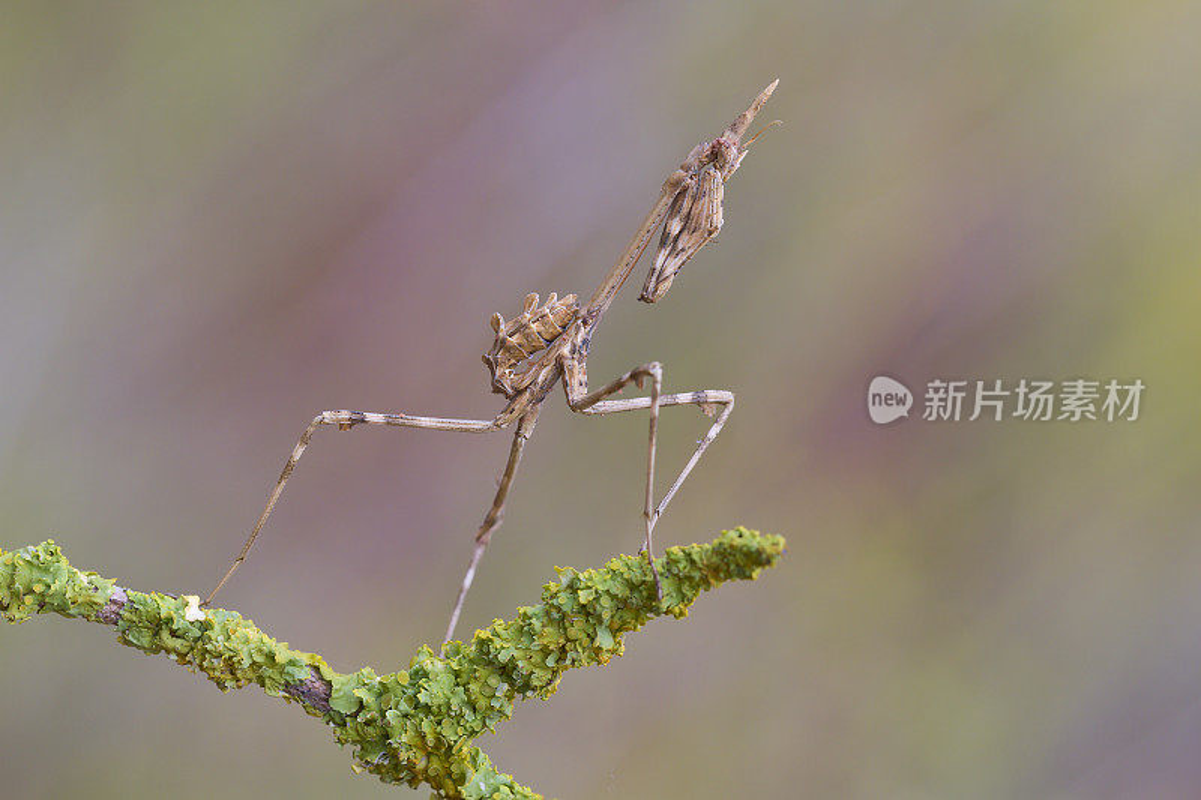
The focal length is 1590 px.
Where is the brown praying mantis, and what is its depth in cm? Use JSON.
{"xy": [568, 350], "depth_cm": 11.2}
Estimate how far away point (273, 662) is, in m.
0.099
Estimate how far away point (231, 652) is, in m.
0.099
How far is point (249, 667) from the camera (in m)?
0.099
